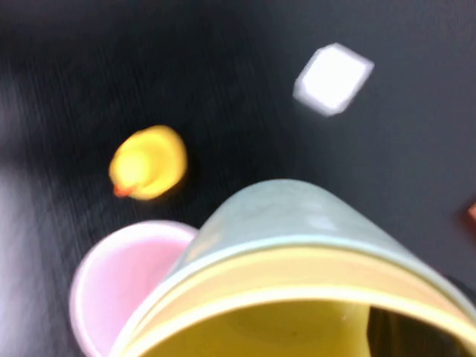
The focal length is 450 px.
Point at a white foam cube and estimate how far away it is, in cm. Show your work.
Pixel: (336, 72)
Endpoints: (312, 108), (350, 51)
Size in the image = sqrt((350 - 312)^2 + (108 - 51)^2) = 69 px
Real size: about 6.1 cm
Depth = focal length * real size / size in the image = 450 * 6.1 / 69 = 39.8 cm
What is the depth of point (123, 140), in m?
0.374
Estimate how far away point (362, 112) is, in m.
0.376
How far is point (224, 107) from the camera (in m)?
0.379
